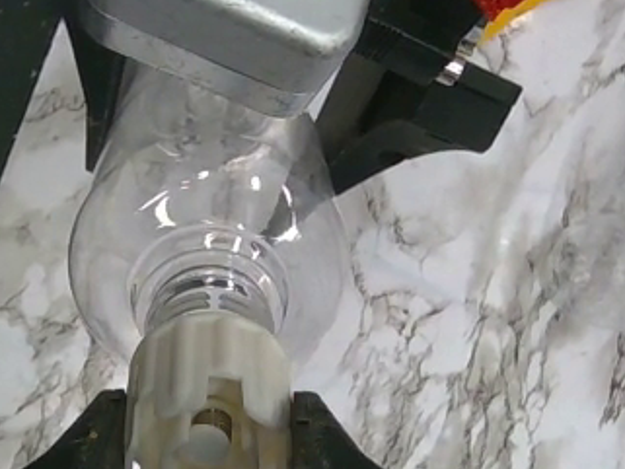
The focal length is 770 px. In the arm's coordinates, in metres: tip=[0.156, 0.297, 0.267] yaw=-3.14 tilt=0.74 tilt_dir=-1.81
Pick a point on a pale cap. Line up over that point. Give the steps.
Pale cap: pixel (213, 407)
Spot straight below the gripper: (213, 410)
Offset right in the image ≈ -0.001 m
Offset up in the image ≈ 0.003 m
Image right, in the arm's axes = (cos(yaw), sin(yaw)) = (cos(-3.14), sin(-3.14)) = (-1.000, -0.002)
Image up, in the arm's axes = (-sin(yaw), cos(yaw)) = (0.002, -1.000)
Move = offset right × image right + offset up × image up = -0.001 × (-1.000, -0.002) + 0.003 × (0.002, -1.000) = (0.001, -0.003) m
Goal = tip + move = (0.156, 0.297) + (0.001, -0.003) = (0.157, 0.294) m
Length of the move = √(0.001² + (-0.003)²) = 0.003 m
Lined up before the move (within 0.02 m)? 0.003 < 0.02, so yes
